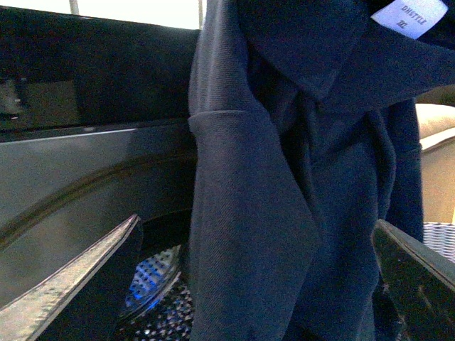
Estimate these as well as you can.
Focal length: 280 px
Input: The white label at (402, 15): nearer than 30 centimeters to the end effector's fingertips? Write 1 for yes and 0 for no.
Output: 1
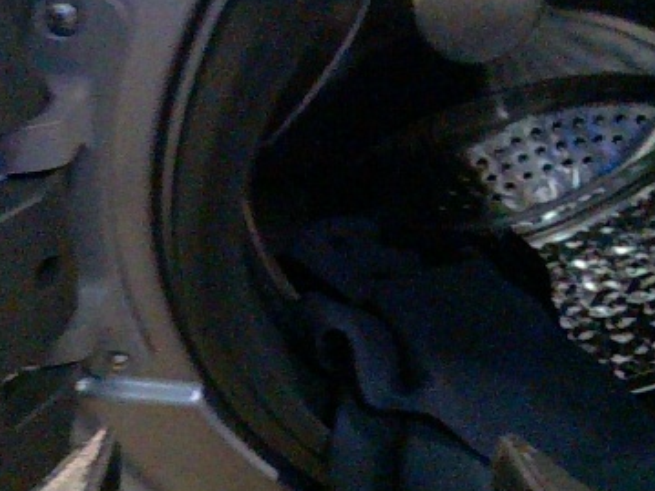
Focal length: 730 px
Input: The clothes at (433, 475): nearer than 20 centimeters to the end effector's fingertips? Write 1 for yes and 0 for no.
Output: 0
